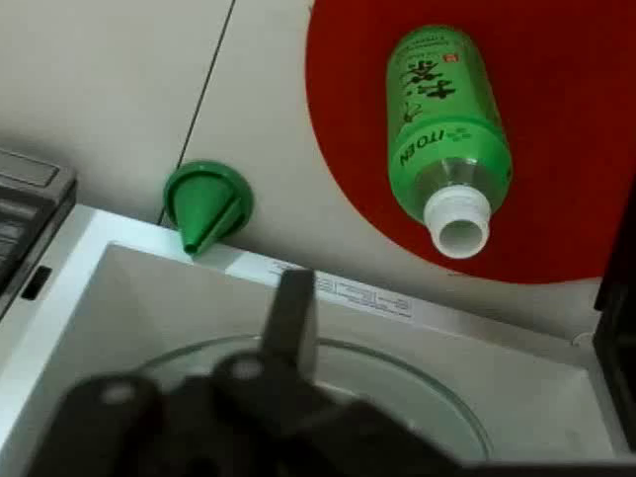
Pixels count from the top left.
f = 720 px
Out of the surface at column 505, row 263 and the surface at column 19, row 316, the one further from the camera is the surface at column 505, row 263.
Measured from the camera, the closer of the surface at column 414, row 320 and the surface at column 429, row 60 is the surface at column 429, row 60.
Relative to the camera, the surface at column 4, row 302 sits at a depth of 459 mm.
